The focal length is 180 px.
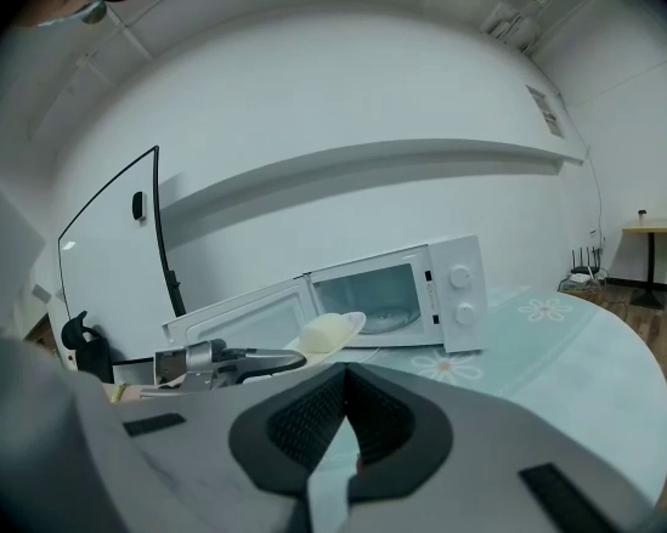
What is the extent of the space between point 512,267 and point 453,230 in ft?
1.880

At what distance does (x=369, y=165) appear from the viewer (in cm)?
89.3

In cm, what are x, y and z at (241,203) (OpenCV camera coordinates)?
(-47.7, -32.5, 87.8)

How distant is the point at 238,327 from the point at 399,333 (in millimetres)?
382

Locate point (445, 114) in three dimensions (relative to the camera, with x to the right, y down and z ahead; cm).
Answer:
(58.9, -83.3, 73.2)

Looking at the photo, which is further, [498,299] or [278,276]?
[278,276]

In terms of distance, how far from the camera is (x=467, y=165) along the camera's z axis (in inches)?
35.63

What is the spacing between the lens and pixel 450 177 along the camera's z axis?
2.970 ft

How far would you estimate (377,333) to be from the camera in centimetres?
47.8

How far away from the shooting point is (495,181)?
0.913 metres

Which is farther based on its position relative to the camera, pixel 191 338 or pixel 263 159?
pixel 263 159

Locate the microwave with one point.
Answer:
(440, 291)

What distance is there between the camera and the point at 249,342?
1.245ft

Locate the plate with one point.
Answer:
(357, 321)

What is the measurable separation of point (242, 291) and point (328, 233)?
1.745ft

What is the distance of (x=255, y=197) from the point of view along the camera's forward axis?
88.0 cm

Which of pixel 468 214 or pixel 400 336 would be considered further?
pixel 468 214

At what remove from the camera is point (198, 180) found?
71.0 cm

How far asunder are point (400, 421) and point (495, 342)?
0.441m
